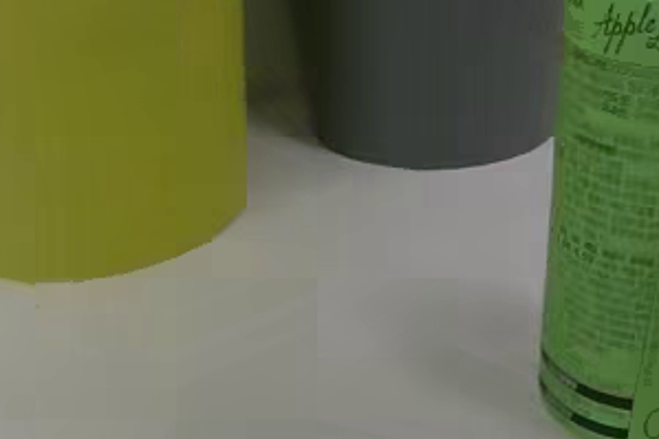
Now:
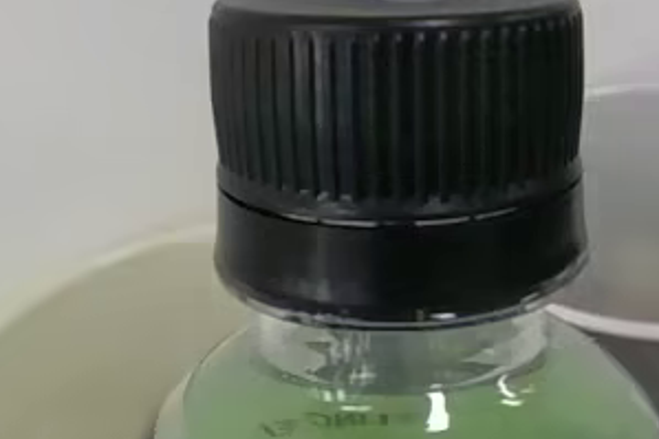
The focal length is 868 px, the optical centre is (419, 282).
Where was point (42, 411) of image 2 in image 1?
out of view
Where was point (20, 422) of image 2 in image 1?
out of view
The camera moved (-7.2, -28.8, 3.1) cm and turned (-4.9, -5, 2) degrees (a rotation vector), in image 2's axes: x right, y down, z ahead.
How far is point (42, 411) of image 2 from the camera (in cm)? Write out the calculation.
Same point in image 1: out of view, so can't triangulate
Depth by eye ≈ 36.0 cm
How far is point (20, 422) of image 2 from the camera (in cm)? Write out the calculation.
Same point in image 1: out of view, so can't triangulate
Depth by eye ≈ 34.9 cm
